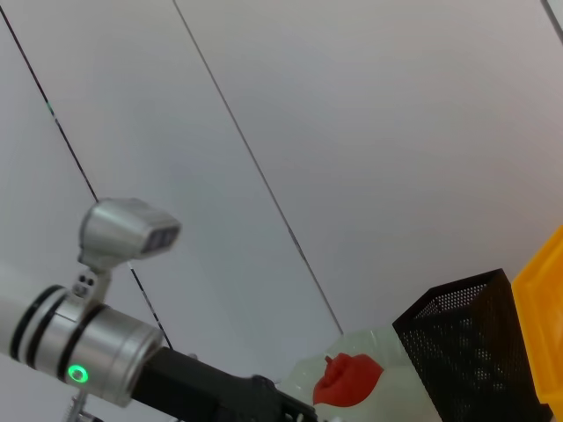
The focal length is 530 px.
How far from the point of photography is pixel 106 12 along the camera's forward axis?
0.846m

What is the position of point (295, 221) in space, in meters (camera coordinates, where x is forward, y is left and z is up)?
(0.739, -0.011, -0.014)

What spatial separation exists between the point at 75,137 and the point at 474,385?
0.838 m

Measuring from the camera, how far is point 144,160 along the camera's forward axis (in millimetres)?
893

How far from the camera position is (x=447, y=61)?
557 millimetres

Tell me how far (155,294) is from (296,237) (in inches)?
14.21

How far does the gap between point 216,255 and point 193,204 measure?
9.0 centimetres

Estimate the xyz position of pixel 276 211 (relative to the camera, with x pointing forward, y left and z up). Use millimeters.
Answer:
(753, 15, 1)

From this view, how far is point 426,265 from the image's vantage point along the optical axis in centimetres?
63.7

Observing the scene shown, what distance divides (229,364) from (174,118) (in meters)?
0.420

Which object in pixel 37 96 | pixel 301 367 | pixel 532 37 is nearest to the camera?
pixel 532 37

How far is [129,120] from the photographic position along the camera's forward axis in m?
0.885

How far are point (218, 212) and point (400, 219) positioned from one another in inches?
11.99

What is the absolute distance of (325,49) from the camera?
64.0cm

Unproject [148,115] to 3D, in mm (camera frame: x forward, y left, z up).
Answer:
(856, 223, 155)

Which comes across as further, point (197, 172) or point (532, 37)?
point (197, 172)

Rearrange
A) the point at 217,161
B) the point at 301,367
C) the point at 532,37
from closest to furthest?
the point at 532,37 < the point at 301,367 < the point at 217,161

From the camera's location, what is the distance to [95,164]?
0.978 meters

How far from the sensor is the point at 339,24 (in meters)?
0.621

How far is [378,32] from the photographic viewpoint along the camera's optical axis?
596mm

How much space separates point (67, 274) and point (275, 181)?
0.432m

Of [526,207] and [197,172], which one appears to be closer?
[526,207]

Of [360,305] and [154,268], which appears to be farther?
[154,268]
